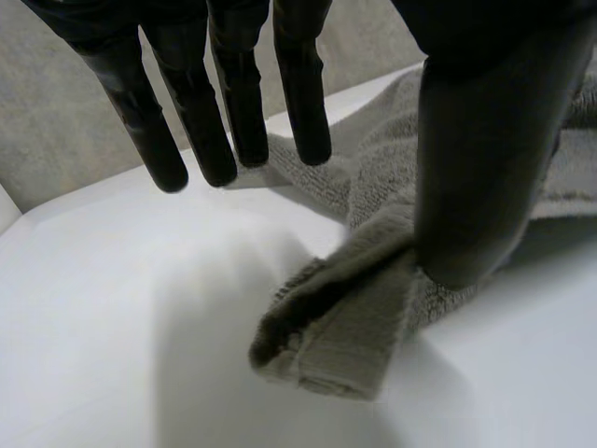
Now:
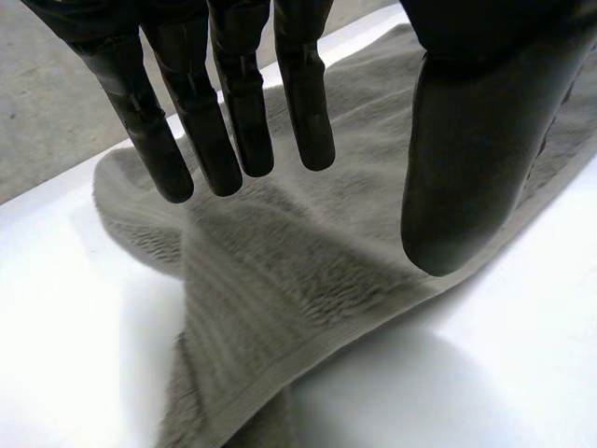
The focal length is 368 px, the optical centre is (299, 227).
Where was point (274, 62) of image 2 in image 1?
hidden
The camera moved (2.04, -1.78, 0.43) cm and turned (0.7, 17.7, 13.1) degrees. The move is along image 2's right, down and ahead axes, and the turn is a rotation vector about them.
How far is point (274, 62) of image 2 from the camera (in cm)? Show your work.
Match in image 1: hidden, so can't triangulate
Estimated depth ≈ 77.9 cm
